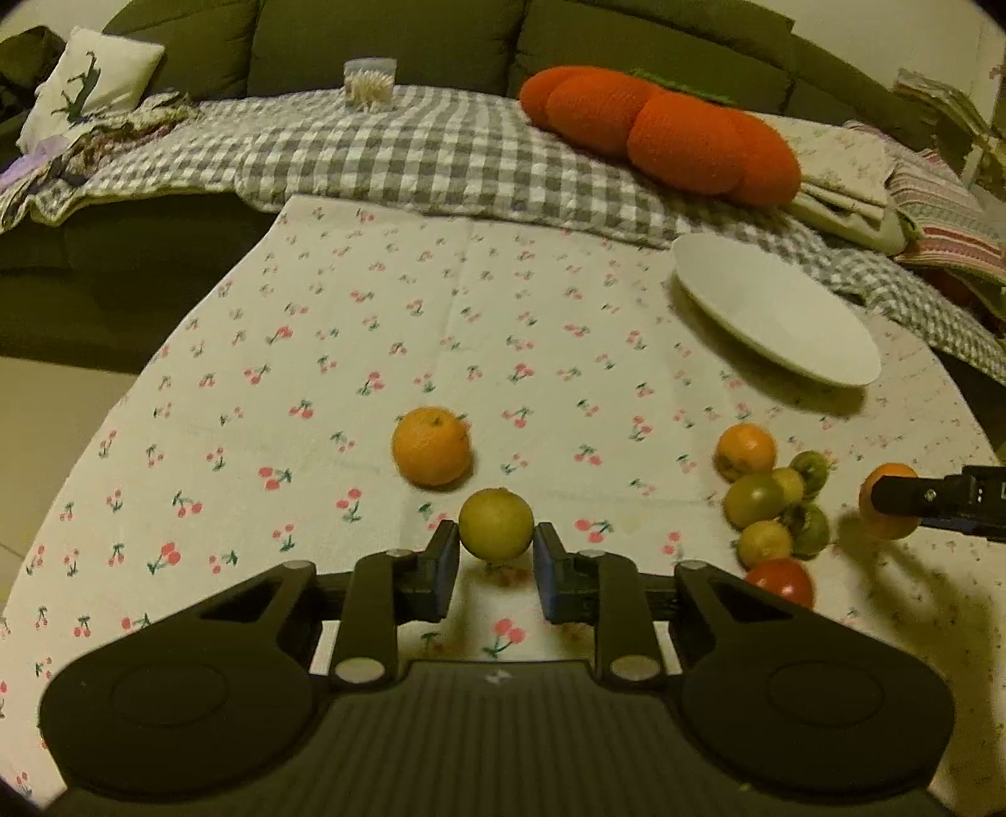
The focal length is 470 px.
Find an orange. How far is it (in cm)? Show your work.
Position in the image: (431, 446)
Opposite edges: (431, 406), (431, 486)
Span in pixels = 486 - 406 = 80 px
True span ~ 3.5 cm
Depth = focal length * true span / span in pixels = 470 * 3.5 / 80 = 20.6 cm
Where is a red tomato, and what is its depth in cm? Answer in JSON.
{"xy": [784, 577], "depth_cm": 16.2}
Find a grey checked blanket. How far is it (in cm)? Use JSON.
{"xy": [448, 151], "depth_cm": 40.2}
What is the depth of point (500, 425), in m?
0.244
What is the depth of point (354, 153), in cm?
39.1
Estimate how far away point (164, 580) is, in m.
0.154
